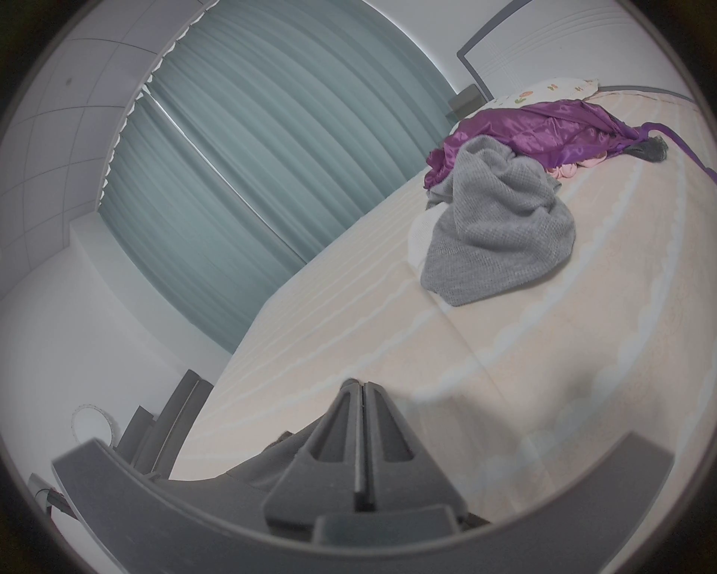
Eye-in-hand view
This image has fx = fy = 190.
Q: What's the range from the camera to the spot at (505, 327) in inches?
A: 5.3
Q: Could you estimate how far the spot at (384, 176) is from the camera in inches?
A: 49.4
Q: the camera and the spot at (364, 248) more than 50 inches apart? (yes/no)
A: no
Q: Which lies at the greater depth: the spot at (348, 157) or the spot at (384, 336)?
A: spot at (348, 157)
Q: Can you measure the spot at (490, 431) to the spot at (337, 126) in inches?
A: 60.8
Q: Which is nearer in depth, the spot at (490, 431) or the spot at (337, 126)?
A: spot at (490, 431)
